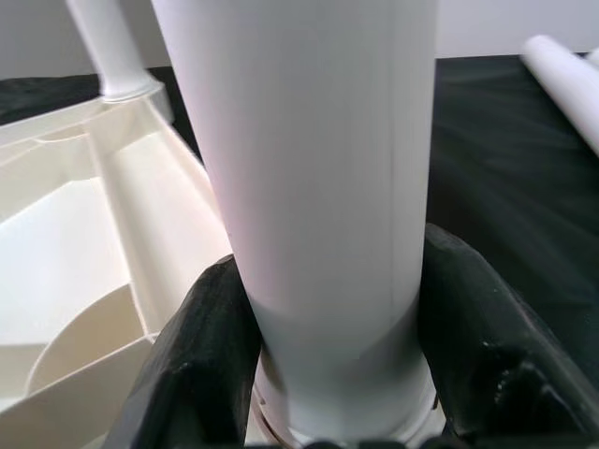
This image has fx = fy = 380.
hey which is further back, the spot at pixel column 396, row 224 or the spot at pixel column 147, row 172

spot at pixel column 147, row 172

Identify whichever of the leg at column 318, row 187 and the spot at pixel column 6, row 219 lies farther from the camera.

spot at pixel column 6, row 219

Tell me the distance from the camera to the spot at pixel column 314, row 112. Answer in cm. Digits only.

5.2

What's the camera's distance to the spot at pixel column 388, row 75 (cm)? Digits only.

5.2

